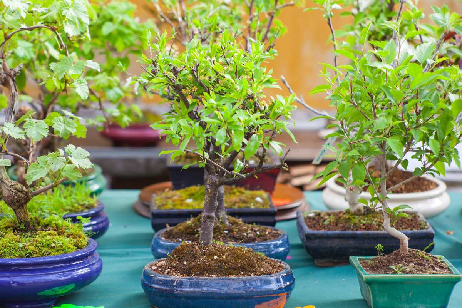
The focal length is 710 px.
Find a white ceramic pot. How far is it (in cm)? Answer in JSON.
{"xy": [411, 199], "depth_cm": 121.8}
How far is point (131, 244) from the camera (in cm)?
119.8
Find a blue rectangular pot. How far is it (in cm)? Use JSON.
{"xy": [355, 242], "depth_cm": 106.4}
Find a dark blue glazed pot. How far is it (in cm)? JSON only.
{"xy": [263, 247], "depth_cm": 102.2}
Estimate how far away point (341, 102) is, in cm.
96.7
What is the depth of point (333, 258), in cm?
108.5
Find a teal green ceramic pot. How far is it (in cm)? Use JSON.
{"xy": [88, 179], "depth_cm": 133.5}
